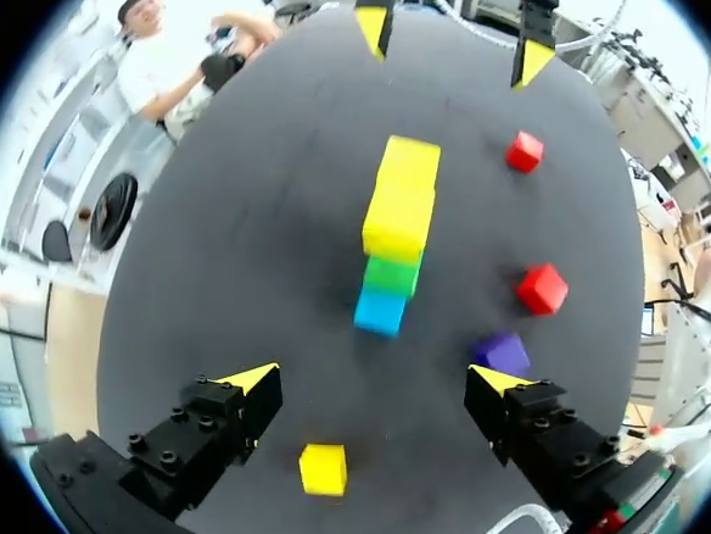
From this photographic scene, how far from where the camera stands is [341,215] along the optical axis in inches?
8.70

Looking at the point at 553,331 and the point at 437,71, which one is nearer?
the point at 553,331

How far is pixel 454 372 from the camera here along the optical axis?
180mm

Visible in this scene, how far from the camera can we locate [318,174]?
0.767 ft

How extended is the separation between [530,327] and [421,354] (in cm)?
10.3

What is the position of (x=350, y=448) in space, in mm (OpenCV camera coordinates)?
(-7, 146, 170)

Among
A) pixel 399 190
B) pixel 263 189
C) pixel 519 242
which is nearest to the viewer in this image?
pixel 399 190

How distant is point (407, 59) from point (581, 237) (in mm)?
340

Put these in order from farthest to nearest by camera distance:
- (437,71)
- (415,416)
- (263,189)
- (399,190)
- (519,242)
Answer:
1. (437,71)
2. (263,189)
3. (519,242)
4. (415,416)
5. (399,190)

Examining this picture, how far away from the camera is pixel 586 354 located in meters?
0.167

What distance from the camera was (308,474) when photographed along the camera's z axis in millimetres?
140

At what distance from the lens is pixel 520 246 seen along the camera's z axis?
0.202 m

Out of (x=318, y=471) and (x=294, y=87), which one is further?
(x=294, y=87)

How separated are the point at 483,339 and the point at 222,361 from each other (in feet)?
0.738

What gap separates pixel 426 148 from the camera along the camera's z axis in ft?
0.431

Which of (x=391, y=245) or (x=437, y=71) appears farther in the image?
(x=437, y=71)

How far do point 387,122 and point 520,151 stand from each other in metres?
0.145

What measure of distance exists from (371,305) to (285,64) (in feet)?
1.295

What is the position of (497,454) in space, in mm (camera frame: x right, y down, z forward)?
(48, 64, 60)

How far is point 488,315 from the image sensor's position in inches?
7.45

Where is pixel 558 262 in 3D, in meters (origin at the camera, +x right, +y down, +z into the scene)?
(0.198, -0.006, 0.194)

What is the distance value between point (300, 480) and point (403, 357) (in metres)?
0.147

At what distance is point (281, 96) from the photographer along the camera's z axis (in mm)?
275
